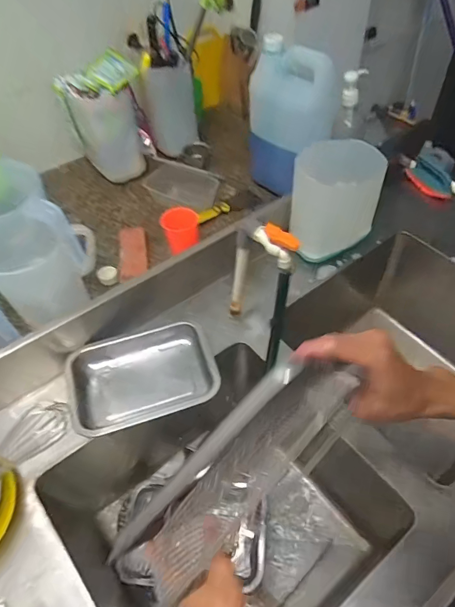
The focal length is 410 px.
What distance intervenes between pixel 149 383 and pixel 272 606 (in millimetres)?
520

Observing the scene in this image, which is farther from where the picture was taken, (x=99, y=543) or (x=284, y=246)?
(x=99, y=543)

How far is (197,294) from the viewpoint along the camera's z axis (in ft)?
3.039

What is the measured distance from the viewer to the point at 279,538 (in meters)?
0.858

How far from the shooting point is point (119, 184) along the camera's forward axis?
1184 mm

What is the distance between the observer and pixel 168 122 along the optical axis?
1.228m

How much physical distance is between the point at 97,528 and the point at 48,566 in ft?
1.192

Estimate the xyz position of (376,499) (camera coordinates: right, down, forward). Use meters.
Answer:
(0.329, 0.433, 0.849)

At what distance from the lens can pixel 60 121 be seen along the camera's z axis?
1227 mm

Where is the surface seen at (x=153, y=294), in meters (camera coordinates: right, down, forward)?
(-0.162, -0.015, 0.926)

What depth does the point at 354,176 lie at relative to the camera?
885mm

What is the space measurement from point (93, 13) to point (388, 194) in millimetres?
880

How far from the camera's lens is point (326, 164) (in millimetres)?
856

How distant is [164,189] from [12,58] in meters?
0.473

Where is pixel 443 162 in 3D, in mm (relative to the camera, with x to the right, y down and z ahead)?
(1320, -848, 2544)

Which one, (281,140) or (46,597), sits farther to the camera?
(281,140)

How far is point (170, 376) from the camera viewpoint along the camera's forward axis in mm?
799

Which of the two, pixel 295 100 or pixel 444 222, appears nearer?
pixel 295 100

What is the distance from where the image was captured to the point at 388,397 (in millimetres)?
369

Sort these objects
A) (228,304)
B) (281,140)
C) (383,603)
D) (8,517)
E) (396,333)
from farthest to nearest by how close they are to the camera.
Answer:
(396,333) > (281,140) > (228,304) > (8,517) > (383,603)

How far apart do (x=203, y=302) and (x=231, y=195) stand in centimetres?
34.4

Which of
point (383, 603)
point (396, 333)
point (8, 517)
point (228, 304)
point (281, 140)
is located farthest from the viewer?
point (396, 333)

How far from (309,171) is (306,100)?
0.843ft
